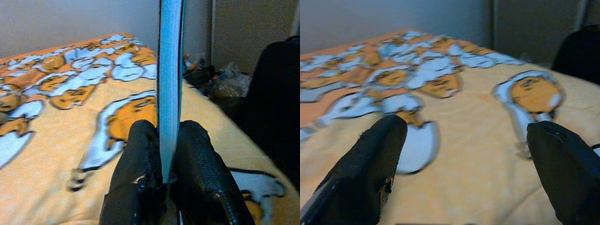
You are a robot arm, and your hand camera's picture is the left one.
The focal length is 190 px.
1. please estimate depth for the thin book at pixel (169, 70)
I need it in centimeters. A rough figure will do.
Approximately 7 cm
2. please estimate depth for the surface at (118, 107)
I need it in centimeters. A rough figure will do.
Approximately 42 cm
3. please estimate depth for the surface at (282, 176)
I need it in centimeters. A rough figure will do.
Approximately 32 cm
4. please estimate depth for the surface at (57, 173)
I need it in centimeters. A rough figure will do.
Approximately 30 cm
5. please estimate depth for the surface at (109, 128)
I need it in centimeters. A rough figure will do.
Approximately 36 cm
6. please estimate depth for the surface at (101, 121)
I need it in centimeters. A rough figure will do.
Approximately 39 cm
